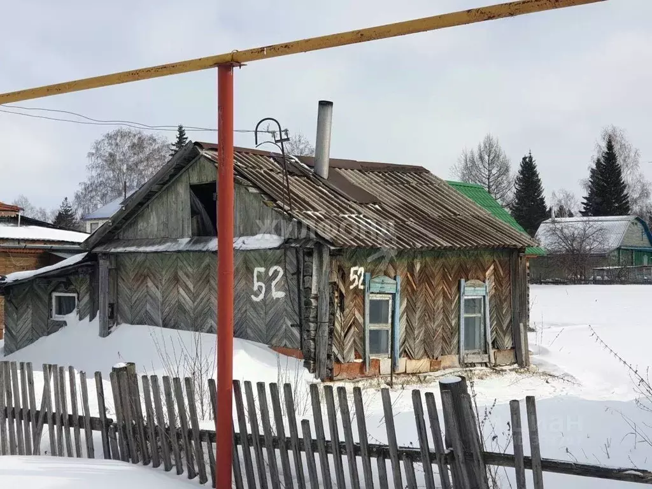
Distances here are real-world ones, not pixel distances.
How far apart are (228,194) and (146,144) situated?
153ft

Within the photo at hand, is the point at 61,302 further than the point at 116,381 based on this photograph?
Yes

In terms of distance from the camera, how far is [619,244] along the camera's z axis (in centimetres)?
5116

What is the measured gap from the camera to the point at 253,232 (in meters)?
13.1

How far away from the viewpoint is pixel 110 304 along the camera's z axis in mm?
15742

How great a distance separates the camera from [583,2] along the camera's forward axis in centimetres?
459

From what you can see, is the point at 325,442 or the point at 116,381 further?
the point at 116,381

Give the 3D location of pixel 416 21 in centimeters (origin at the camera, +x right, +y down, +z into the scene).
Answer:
(67, -165, 505)

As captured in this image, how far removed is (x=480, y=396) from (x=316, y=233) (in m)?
3.95

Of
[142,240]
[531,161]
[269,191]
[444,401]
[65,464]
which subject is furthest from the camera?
[531,161]

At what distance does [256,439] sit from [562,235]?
48238 millimetres

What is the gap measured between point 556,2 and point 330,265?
806cm

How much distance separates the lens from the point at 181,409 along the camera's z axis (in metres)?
6.23

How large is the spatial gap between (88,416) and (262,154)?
9.17m

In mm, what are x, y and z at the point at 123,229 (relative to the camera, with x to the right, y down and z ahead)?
(-4702, -347, 15789)

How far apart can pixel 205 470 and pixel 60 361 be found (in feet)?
34.3

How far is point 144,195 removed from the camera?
1484cm

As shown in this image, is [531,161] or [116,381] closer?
[116,381]

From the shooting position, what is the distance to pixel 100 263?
51.7 feet

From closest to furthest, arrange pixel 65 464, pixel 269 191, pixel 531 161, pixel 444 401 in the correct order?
pixel 444 401 → pixel 65 464 → pixel 269 191 → pixel 531 161

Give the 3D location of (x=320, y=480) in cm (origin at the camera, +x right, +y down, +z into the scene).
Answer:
(-5, 205, 591)

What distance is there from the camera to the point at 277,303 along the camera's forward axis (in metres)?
12.8

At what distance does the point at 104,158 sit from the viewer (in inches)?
1998
